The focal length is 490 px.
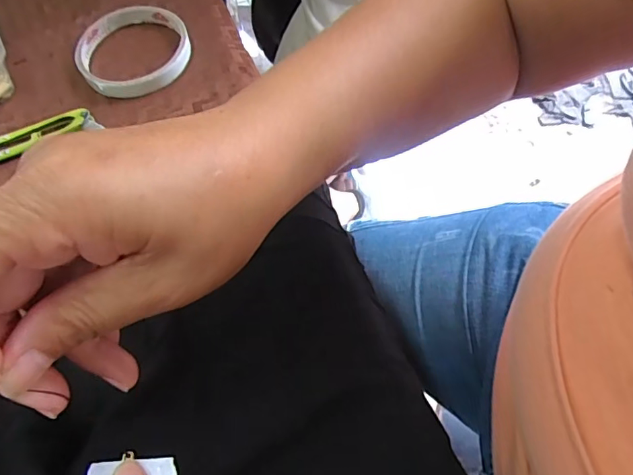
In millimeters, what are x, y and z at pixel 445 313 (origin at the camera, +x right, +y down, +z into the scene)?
(113, 67, 429)

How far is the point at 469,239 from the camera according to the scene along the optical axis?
44.6 cm

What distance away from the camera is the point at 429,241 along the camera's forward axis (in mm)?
469

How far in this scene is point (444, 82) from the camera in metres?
0.24

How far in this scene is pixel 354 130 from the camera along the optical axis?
188 mm

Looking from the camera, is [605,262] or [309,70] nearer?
[309,70]

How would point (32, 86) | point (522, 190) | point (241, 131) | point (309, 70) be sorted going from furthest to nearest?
point (522, 190) > point (32, 86) > point (309, 70) > point (241, 131)

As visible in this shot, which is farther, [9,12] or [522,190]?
[522,190]

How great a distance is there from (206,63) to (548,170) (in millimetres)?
988

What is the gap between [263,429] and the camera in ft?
0.78

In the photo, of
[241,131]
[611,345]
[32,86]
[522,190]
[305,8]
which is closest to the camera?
[241,131]

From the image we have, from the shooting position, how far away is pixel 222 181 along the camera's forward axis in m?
0.15

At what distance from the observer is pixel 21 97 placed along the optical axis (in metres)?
0.35

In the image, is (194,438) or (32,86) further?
(32,86)

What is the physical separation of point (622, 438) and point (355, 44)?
20.0cm

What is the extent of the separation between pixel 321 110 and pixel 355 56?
0.118 feet

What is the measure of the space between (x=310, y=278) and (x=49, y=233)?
0.574ft

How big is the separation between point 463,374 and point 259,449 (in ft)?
0.76

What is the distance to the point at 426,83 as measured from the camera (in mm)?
223

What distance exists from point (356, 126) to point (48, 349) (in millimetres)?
131

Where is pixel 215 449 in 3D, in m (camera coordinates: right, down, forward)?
(-0.048, 0.100, 0.229)

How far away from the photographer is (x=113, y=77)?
367 millimetres

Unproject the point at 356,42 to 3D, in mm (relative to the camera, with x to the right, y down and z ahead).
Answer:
(17, -82, 205)
